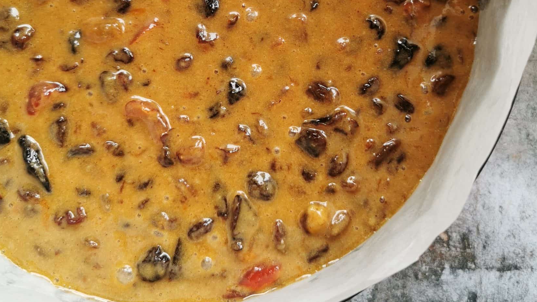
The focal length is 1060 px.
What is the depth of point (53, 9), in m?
0.41
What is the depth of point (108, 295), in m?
0.41
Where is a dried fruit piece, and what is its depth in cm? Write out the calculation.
Location: (34, 161)
Edge pixels: (23, 136), (49, 192)
Apparent size = √((49 - 23)² + (192 - 136)²) = 62 px
True size ≈ 2.4 cm
Depth = focal length · true size / apparent size = 1060 · 2.4 / 62 = 41.0 cm
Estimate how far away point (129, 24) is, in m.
0.41
